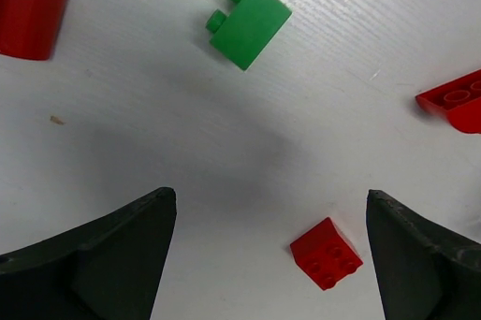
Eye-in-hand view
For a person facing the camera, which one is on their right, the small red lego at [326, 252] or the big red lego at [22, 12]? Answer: the big red lego
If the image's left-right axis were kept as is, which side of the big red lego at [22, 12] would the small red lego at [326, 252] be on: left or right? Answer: right
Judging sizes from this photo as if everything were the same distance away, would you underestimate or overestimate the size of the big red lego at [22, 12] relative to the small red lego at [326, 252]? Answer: overestimate
